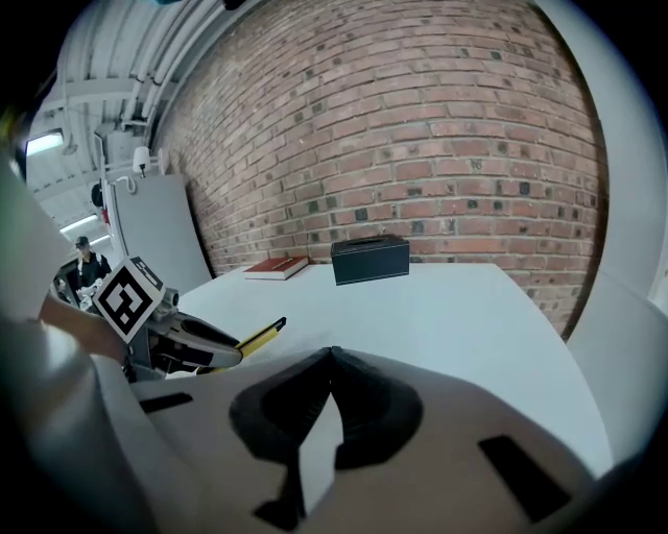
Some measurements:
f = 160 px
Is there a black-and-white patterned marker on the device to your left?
Yes, there is.
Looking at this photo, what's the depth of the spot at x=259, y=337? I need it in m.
0.204
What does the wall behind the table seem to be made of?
It seems to be made of reddish bricks with pale mortar between them.
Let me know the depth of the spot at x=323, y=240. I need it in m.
0.600
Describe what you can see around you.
A white table stands in front of a wall, with a dark box and a reddish book-like object near its far edge. On the left, another gripper-like device with a black-and-white square marker holds something yellow and black. Farther back on the left, a person in dark clothing and a cap is visible under ceiling lights.
